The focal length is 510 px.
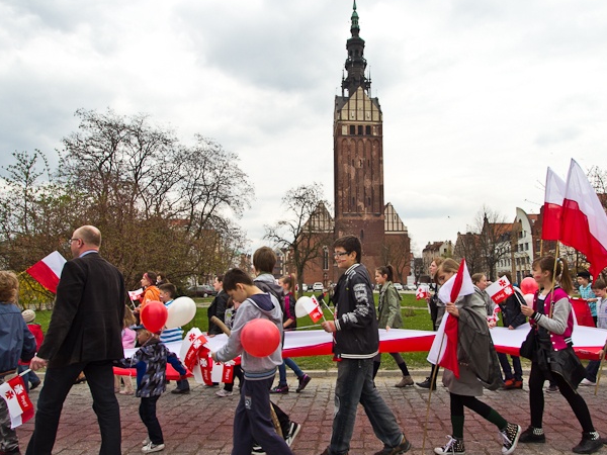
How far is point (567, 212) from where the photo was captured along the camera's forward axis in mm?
5784

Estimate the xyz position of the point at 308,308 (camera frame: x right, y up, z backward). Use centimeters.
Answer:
(5, -77, -478)

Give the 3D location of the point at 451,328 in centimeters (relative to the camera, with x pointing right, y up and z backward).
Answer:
(141, -96, -475)

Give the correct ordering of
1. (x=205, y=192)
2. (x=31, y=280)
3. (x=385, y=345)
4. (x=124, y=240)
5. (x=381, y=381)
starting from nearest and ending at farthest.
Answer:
(x=385, y=345) → (x=381, y=381) → (x=124, y=240) → (x=31, y=280) → (x=205, y=192)

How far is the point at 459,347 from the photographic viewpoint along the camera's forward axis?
4678mm

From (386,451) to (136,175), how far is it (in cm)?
3375

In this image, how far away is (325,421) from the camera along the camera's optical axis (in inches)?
243

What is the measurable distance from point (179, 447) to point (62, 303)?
204 centimetres

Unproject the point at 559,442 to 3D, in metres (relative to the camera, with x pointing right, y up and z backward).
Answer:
(2.66, -2.23, -5.08)

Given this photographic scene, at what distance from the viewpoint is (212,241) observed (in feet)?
90.6

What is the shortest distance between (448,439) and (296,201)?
43.1 meters

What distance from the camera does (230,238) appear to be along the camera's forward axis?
39.9 metres

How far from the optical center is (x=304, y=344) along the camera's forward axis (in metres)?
6.88

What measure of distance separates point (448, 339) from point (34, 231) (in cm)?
1719

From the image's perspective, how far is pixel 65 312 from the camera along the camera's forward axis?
14.1 feet

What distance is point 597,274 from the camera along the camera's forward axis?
6.05 m

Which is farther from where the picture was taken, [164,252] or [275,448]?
[164,252]

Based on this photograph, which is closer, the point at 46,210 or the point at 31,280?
the point at 46,210

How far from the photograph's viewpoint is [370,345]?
452 cm

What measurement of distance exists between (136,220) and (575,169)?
16600mm

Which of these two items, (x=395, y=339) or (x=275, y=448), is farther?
(x=395, y=339)

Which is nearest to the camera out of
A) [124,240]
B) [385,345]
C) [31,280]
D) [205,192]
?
[385,345]

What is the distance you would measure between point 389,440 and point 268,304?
184cm
